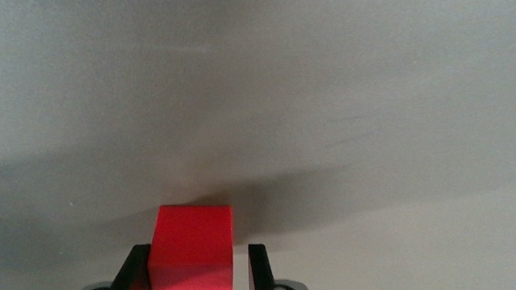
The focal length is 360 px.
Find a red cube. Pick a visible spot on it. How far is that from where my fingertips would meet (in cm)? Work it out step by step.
Where the fingertips would meet: pixel (199, 262), depth: about 16.4 cm
Red cube: pixel (190, 258), depth: about 14.6 cm
Forward = object depth - fingertip depth = 14.6 - 16.4 = -1.8 cm
Right of the fingertips: about -0.2 cm
Down from the fingertips: about -0.9 cm
Distance = sqrt(forward^2 + right^2 + down^2) = sqrt((-1.8)^2 + (-0.2)^2 + (-0.9)^2) = 2.0 cm
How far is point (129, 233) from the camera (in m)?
0.180
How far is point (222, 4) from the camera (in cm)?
12.3
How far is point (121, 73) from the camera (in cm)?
13.6
